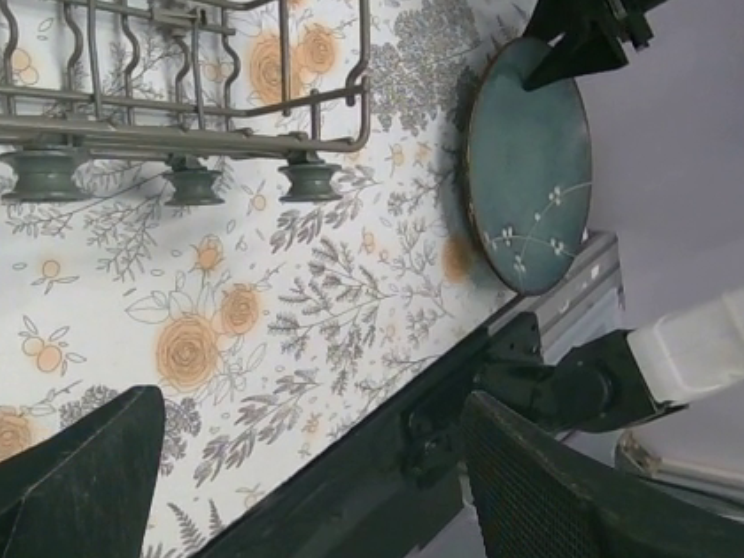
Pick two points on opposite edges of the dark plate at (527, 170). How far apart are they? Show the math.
Physical size ≈ 21.0 cm
Edges: (527, 39), (527, 294)
Apparent size = 294 - 39 = 255 px
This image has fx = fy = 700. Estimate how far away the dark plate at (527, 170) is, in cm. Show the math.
Distance = focal length × physical size / apparent size = 700 × 21.0 / 255 = 57.6 cm
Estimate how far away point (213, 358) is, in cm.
39.3
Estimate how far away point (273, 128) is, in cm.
41.3
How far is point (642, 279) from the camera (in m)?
0.76
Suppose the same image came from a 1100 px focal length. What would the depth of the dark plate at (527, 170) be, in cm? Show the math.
Distance = focal length × physical size / apparent size = 1100 × 21.0 / 255 = 90.6 cm
